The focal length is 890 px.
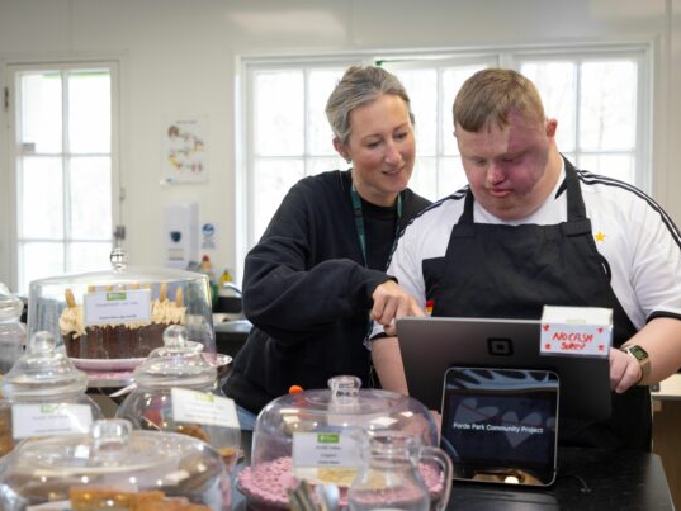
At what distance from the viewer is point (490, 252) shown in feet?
6.08

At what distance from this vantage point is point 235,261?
4.67 meters

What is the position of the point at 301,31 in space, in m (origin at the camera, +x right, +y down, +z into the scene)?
(-0.20, -1.15, 4.57)

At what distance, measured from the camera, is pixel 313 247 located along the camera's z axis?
2168 millimetres

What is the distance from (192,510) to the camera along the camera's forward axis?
1.07 meters

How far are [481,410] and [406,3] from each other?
10.8ft

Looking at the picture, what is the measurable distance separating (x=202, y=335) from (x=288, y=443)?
847 mm

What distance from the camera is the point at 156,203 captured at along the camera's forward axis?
477 centimetres

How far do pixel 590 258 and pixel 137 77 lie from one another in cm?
350

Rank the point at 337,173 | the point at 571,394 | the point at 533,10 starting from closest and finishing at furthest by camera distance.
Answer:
the point at 571,394, the point at 337,173, the point at 533,10

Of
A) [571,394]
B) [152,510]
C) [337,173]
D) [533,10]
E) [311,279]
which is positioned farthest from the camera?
[533,10]

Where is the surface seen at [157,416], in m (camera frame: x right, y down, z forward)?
(-0.28, 0.25, 1.37)

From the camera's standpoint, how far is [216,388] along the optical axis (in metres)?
1.54

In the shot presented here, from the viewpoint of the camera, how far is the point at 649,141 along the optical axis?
427 cm

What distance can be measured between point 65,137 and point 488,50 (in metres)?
2.33

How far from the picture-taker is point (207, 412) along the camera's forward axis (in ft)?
4.26

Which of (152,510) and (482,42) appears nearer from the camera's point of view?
(152,510)

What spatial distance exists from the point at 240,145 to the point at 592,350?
3491 millimetres

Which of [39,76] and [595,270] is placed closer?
[595,270]

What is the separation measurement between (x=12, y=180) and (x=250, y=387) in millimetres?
3296

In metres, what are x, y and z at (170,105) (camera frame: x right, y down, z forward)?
(-0.90, -0.79, 4.72)

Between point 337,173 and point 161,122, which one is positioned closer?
point 337,173

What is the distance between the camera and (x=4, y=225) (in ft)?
16.3
